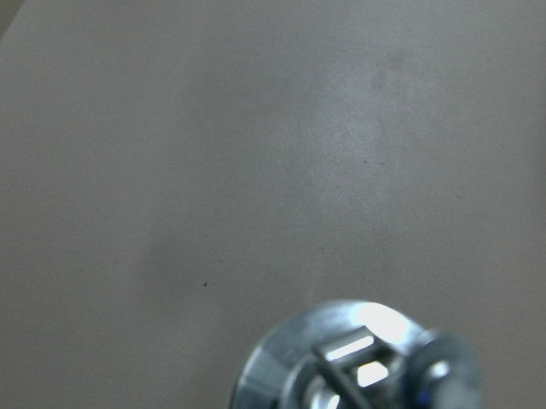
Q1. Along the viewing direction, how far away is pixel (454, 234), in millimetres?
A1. 275 millimetres

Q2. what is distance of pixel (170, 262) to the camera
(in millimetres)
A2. 256 millimetres

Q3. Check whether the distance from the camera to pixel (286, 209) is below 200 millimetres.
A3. no

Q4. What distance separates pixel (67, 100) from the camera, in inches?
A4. 11.0 inches

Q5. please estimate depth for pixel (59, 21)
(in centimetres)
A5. 29.5 centimetres

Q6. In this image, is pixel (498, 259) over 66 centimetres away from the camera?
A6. no

